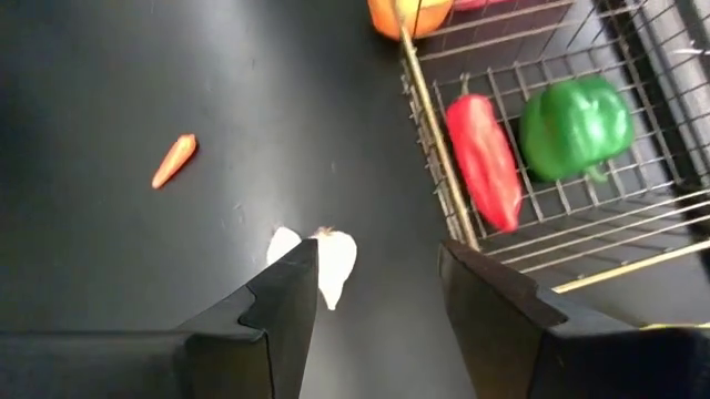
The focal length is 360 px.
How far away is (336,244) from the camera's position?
29.0 cm

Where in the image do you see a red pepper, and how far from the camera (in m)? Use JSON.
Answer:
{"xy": [484, 159], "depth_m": 0.310}

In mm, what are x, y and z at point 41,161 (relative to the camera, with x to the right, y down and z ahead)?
(-285, -33, 327)

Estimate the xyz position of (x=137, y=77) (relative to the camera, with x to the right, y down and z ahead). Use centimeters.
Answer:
(-20.6, -11.5, 34.3)

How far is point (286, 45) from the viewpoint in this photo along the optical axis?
353 millimetres

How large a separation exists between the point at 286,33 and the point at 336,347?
29.8 cm

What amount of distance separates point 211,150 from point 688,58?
0.460 metres

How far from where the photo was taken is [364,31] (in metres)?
0.359

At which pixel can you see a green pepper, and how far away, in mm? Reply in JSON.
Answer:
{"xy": [575, 125], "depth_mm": 276}

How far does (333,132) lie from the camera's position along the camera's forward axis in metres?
0.341

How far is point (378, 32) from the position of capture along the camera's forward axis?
359 mm

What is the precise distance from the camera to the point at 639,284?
0.328m

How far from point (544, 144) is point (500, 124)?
0.060m

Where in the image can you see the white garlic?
(323,261)

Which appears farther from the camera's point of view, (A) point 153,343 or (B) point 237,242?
(B) point 237,242

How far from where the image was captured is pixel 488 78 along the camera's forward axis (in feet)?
1.166

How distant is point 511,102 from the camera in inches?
13.84

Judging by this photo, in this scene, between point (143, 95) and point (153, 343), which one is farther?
point (143, 95)

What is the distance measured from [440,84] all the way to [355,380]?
28.2 centimetres
